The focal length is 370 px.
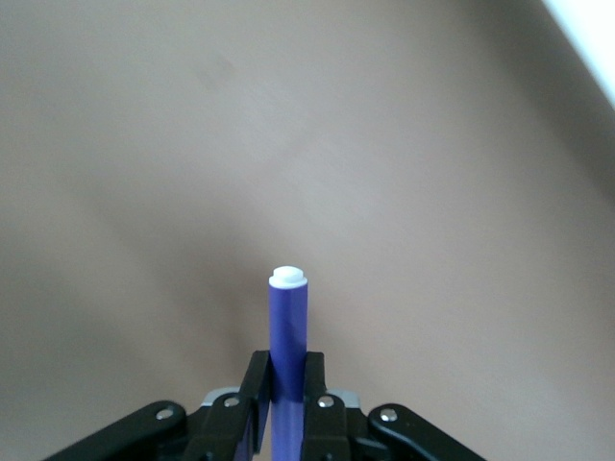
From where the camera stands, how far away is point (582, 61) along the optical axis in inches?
13.27

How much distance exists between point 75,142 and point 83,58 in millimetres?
70

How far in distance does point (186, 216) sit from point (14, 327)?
18.1 cm

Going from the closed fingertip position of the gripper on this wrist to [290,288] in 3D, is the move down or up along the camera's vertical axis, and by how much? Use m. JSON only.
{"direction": "up", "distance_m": 0.042}

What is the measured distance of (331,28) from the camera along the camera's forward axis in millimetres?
319

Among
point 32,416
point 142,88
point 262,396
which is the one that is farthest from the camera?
point 32,416

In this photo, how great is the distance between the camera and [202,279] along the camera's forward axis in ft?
1.09

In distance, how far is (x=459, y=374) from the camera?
35.8cm

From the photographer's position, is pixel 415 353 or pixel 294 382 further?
pixel 415 353

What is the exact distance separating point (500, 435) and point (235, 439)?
36.9 cm

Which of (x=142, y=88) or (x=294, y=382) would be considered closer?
(x=294, y=382)

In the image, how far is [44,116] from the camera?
31.1cm

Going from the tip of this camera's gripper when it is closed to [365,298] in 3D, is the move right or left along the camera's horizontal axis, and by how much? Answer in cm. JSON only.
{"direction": "right", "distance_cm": 6.1}

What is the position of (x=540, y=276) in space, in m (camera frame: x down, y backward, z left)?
(0.040, -0.354, -0.220)

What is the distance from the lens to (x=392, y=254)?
0.34 m

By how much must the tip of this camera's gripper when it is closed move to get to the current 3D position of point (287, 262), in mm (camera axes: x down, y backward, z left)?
(-37, -172, 10)

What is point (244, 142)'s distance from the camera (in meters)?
0.32

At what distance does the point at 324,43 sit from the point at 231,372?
1.002 feet

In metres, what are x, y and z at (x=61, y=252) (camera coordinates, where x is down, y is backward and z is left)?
(0.015, -0.323, 0.218)

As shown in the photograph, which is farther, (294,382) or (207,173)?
(207,173)

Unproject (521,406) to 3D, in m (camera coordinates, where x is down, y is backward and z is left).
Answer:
(0.170, -0.365, -0.209)

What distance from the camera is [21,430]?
0.34 meters

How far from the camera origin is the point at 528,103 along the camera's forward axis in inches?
13.27

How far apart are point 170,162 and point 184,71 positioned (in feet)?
0.26

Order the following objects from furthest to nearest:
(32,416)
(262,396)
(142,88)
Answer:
(32,416), (142,88), (262,396)

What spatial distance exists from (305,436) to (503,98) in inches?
13.56

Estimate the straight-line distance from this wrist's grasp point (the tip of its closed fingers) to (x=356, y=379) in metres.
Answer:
0.21
